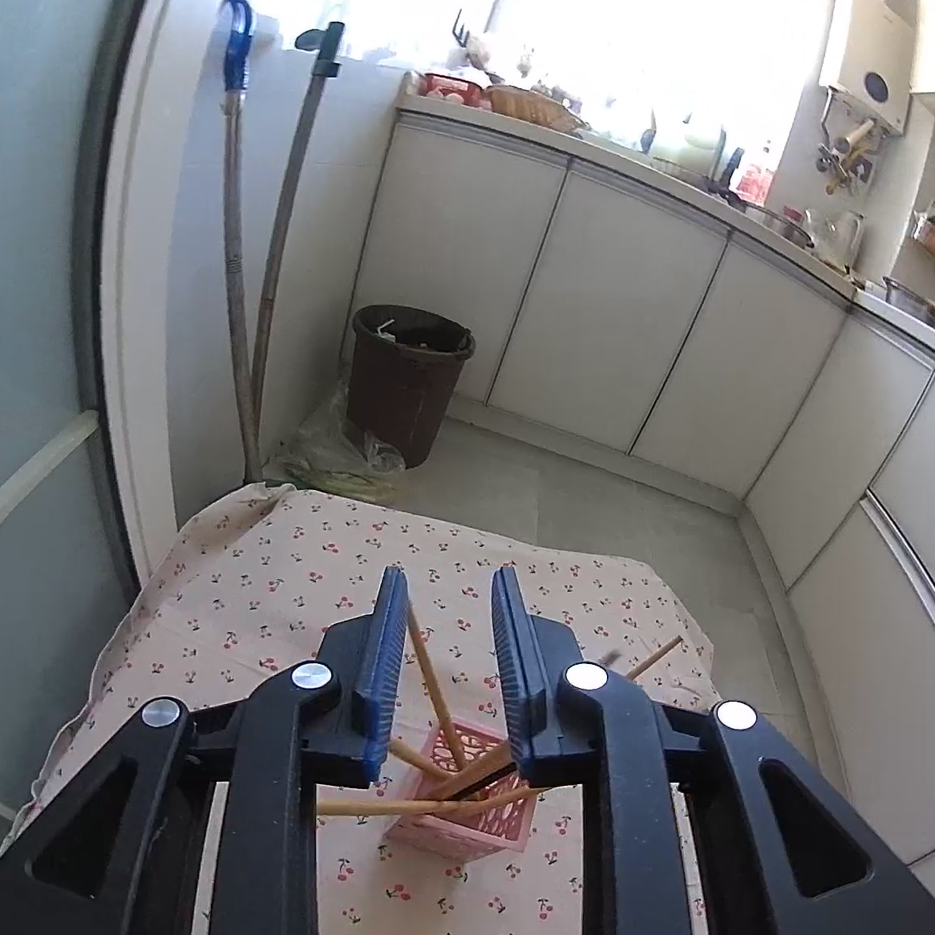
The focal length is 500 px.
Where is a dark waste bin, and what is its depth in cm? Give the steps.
Position in the image: (405, 378)
Endpoints: (353, 360), (448, 402)
Apparent span = √((448 − 353)² + (402 − 360)²) = 104 px
Actual span ≈ 21.7 cm
Distance from the camera = focal length × actual span / apparent span = 500 × 21.7 / 104 = 104.3 cm
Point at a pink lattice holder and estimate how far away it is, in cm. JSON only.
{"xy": [503, 827], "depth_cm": 25.0}
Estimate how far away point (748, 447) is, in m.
1.20
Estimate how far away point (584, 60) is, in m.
1.22
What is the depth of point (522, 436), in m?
1.31
